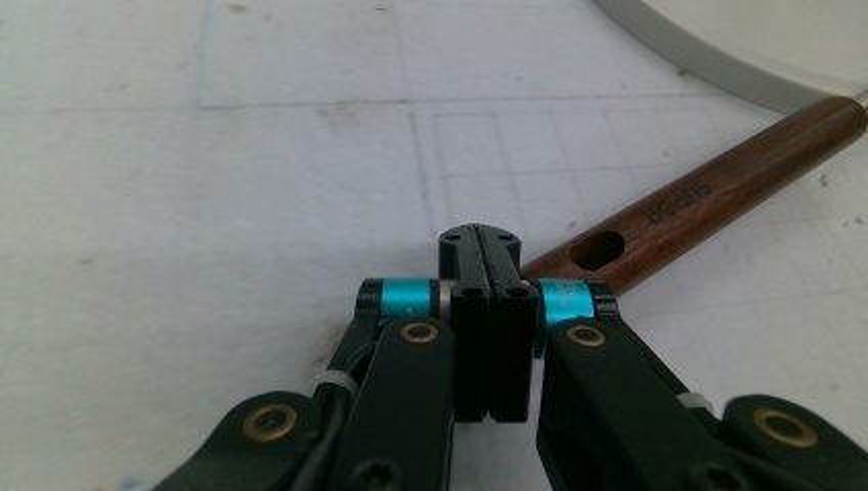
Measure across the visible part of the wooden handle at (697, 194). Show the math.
Physical size ≈ 1.7 cm
Edges: (686, 175), (717, 230)
Size in the image = √((717 - 686)² + (230 - 175)²) = 63 px
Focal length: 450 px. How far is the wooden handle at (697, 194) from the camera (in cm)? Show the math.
Distance from the camera = focal length × physical size / size in the image = 450 × 1.7 / 63 = 12.1 cm
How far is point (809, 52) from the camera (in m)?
0.16
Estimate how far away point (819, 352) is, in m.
0.12
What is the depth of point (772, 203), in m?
0.14
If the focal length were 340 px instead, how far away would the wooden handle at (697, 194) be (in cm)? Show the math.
Distance from the camera = focal length × physical size / size in the image = 340 × 1.7 / 63 = 9.2 cm
